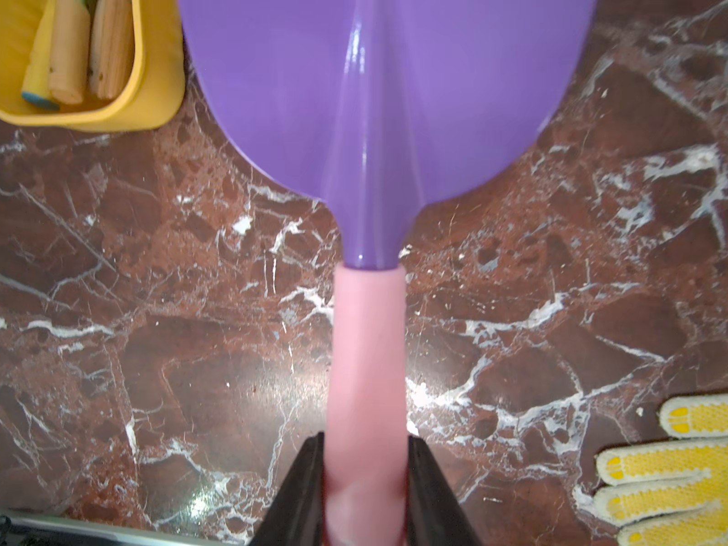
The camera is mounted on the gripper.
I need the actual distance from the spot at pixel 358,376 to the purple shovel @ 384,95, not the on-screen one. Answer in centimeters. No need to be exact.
6
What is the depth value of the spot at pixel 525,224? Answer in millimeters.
264
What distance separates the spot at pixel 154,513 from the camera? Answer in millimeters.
359
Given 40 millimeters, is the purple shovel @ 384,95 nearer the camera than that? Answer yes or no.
No
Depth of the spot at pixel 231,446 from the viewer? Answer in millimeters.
332
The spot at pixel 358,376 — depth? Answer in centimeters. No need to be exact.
7
